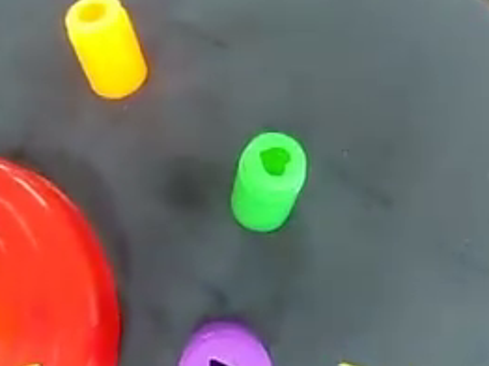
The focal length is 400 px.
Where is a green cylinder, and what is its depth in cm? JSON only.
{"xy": [273, 163], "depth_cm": 14.0}
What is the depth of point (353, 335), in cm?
16.7
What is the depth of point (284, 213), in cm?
16.2
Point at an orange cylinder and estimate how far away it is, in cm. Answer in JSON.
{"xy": [99, 23], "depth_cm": 15.0}
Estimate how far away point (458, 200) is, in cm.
17.6
